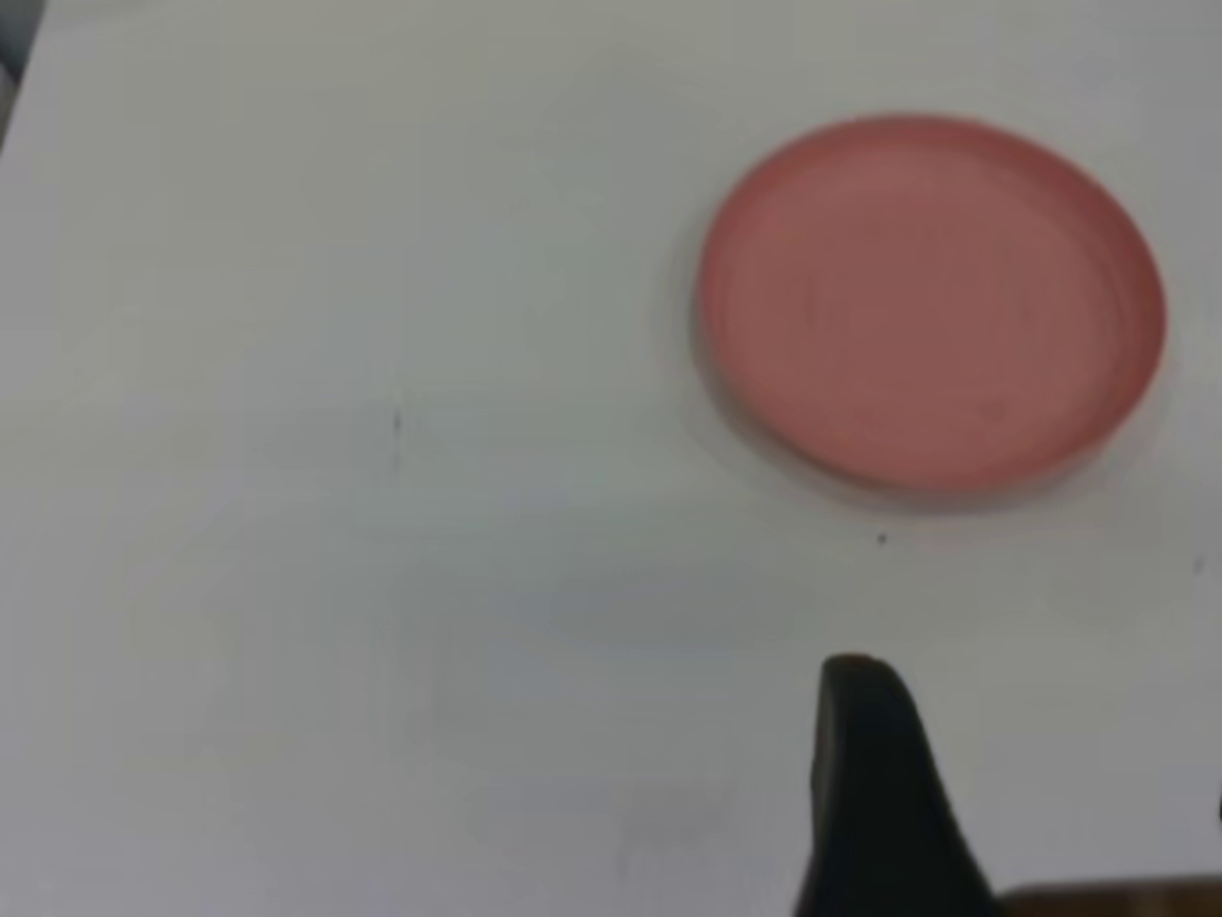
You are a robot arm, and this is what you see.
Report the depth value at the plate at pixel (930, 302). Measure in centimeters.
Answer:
51.5 cm.
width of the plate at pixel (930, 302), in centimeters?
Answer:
19.7 cm.
